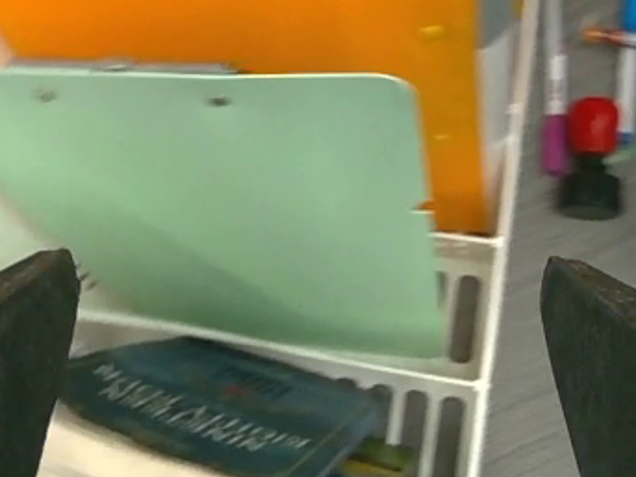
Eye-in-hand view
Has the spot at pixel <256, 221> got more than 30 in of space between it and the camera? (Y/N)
N.
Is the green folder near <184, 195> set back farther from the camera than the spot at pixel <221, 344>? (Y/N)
N.
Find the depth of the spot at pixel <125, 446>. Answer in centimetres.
Depth: 35 cm.
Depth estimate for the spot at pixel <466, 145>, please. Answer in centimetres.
45 cm, roughly.
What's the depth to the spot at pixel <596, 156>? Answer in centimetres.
Maybe 52 cm.
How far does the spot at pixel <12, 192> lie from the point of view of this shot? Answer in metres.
It's roughly 0.39 m from the lens.
